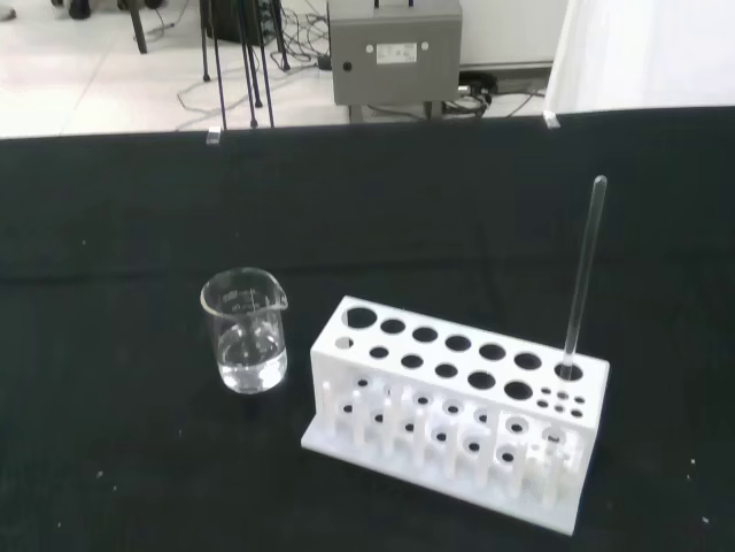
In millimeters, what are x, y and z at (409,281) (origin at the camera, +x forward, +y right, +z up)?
(770, 42, -4)

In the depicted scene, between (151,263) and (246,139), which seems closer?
(151,263)

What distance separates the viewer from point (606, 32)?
1481mm

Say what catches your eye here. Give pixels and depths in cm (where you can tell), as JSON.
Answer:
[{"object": "white test tube rack", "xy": [454, 409]}, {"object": "small glass beaker", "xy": [244, 330]}, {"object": "grey box", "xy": [394, 51], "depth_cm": 239.5}, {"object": "clear glass rod", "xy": [583, 273]}]

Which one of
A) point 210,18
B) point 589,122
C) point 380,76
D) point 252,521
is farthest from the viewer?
point 210,18

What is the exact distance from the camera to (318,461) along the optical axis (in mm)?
592

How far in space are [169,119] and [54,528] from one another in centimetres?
234.0

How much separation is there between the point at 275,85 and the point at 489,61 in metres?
0.871

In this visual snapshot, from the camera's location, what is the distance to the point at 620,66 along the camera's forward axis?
1457 mm

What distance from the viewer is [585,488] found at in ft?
1.862

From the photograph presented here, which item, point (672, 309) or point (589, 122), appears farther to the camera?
point (589, 122)

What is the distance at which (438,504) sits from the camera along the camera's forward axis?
1.835 feet

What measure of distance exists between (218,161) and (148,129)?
1800 millimetres

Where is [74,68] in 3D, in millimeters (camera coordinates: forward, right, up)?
(3066, -1284, 905)

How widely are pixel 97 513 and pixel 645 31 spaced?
50.84 inches

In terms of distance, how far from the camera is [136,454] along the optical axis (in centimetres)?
60.1

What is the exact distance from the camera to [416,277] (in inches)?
30.52

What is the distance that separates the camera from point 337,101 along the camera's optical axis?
8.222ft
